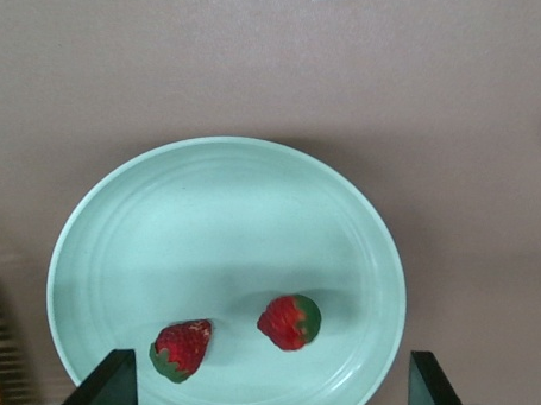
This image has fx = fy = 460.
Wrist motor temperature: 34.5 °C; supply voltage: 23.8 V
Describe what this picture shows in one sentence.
Two red strawberries with green tops sit on a pale mint plate on a plain brownish-grey surface, with dark gripper fingers at the bottom edge.

Find out if the pale mint plate at (228, 217) is farther than 10 centimetres from the camera
Format: JSON
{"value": true}

How far back from the lens is pixel (263, 59)? Give it in cm. Format: JSON
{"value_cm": 24.7}

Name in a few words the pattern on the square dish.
The dish is round and plain.

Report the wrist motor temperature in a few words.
34.5 °C

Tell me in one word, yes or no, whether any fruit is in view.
Yes

